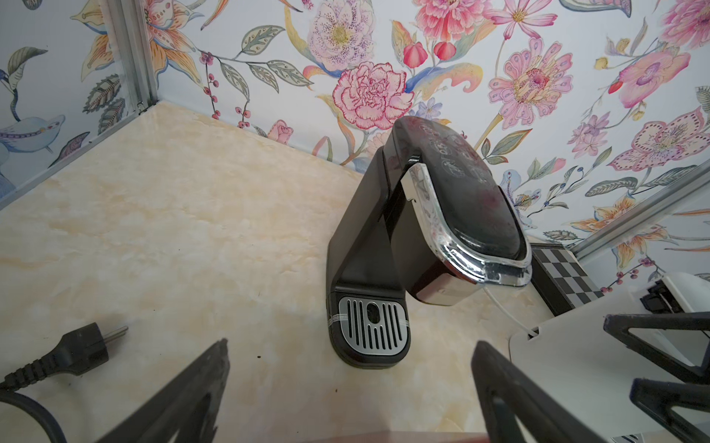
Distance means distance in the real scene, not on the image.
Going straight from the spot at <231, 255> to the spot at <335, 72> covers 36.7 centimetres.
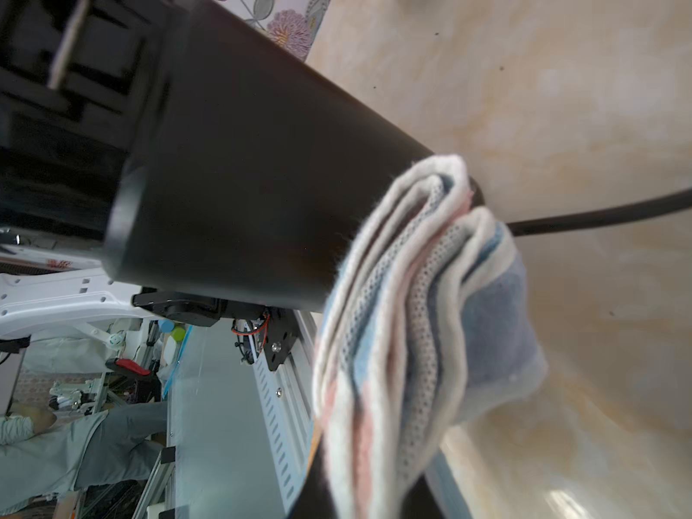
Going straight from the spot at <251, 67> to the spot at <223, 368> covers 53.3 centimetres.
